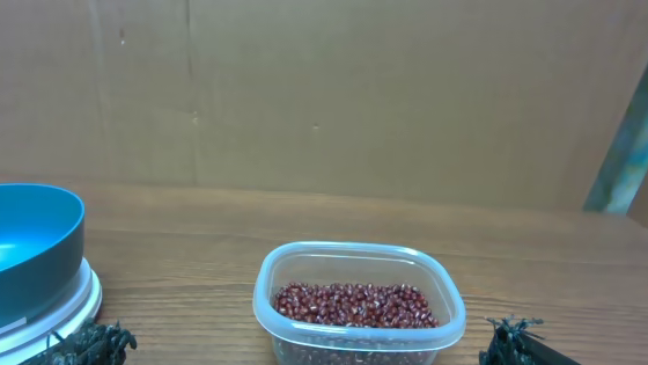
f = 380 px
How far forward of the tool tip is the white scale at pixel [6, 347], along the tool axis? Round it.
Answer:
13 cm
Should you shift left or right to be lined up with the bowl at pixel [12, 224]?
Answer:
Left
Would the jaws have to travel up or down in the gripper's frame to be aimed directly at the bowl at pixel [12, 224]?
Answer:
Down
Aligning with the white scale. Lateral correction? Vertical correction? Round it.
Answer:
22 cm left, 13 cm down
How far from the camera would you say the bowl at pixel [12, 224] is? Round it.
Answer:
35 cm
